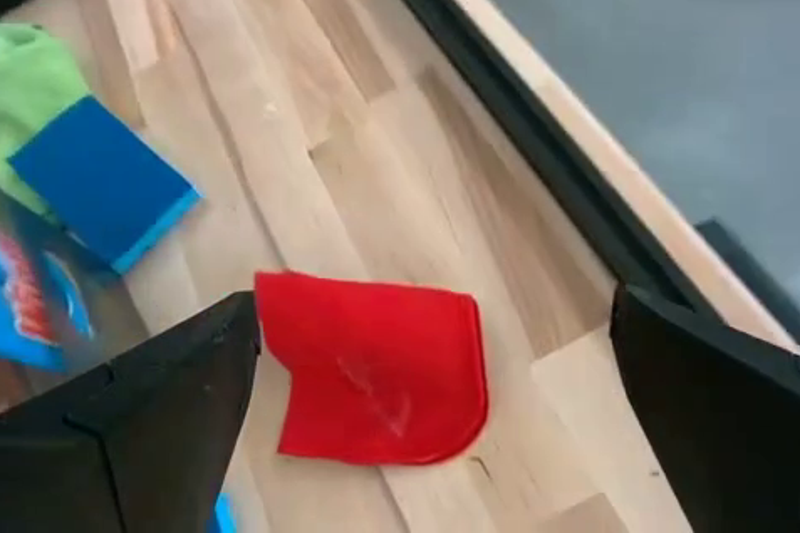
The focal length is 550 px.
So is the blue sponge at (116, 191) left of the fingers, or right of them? left
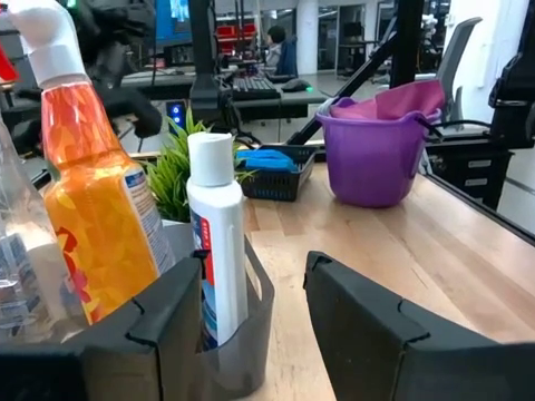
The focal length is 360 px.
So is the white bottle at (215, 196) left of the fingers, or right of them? left
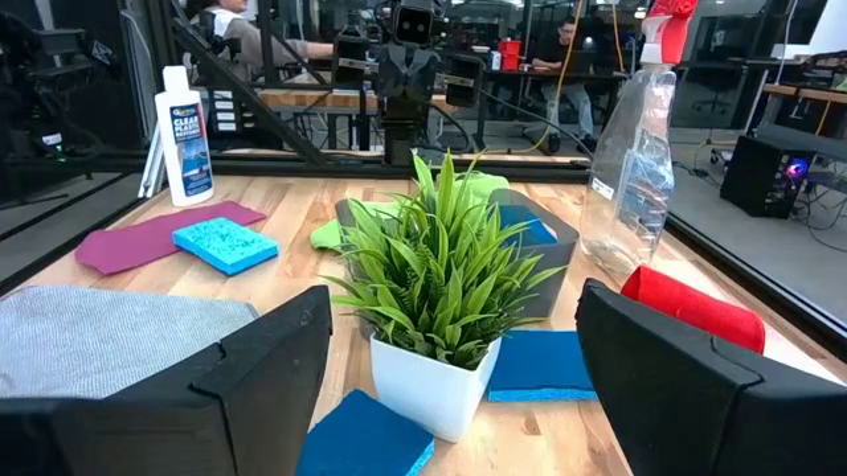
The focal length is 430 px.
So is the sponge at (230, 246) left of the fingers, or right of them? left
